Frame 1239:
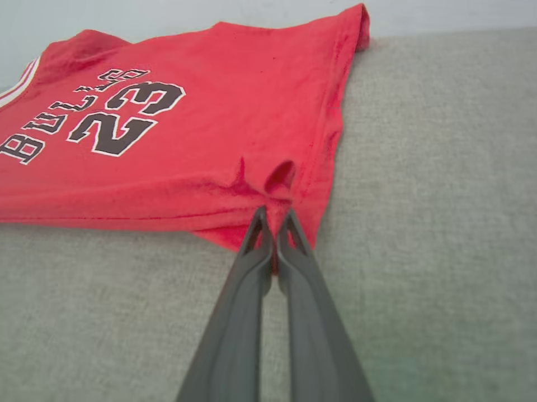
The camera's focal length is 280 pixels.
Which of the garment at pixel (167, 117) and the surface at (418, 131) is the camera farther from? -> The garment at pixel (167, 117)
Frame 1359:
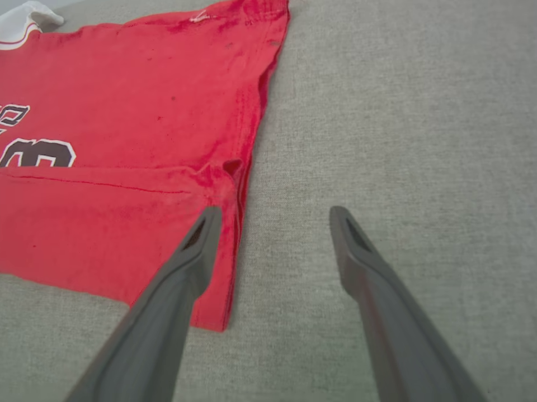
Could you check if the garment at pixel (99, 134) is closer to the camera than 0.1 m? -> No
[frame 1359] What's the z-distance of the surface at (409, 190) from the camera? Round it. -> 0.15 m
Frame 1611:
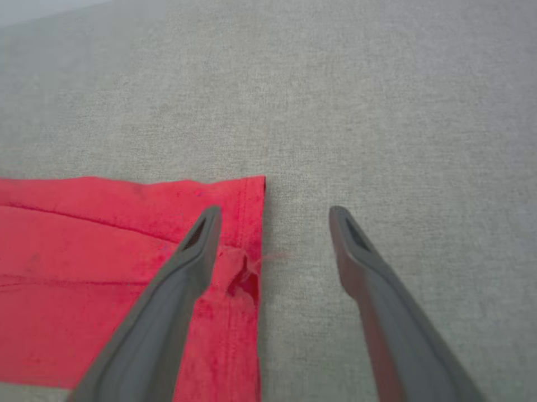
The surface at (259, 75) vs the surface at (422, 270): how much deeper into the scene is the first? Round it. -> 0.08 m
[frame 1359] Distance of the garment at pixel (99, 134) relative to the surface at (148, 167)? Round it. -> 0.06 m
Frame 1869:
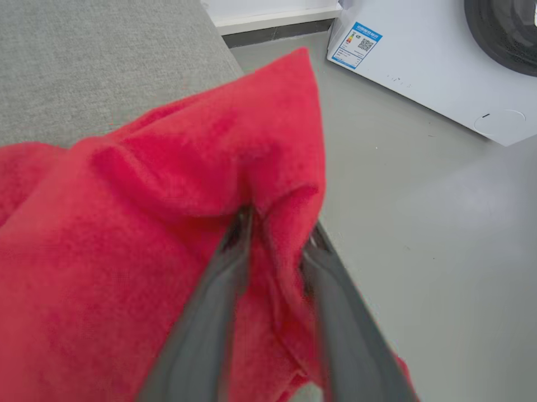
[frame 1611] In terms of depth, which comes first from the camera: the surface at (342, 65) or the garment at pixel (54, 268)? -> The garment at pixel (54, 268)
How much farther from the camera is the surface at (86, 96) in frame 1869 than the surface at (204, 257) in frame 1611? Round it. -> 0.06 m
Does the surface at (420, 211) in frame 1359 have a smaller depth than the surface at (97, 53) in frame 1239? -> Yes
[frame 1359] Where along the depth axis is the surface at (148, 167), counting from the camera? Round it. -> 0.18 m
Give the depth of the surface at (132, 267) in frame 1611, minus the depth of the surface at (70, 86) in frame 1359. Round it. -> -0.08 m
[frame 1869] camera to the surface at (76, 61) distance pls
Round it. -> 0.15 m
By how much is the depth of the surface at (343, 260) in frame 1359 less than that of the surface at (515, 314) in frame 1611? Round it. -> 0.05 m
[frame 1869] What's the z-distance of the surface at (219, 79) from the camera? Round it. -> 0.18 m
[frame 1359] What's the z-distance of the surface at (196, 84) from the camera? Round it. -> 0.21 m
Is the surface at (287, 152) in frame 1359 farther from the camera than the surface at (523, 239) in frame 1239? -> Yes
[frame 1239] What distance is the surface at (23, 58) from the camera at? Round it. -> 0.53 m
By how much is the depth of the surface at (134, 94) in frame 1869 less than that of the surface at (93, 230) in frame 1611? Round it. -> 0.03 m
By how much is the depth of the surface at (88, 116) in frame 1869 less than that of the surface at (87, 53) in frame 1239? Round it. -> 0.20 m
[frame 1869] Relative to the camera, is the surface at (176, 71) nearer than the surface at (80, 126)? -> No
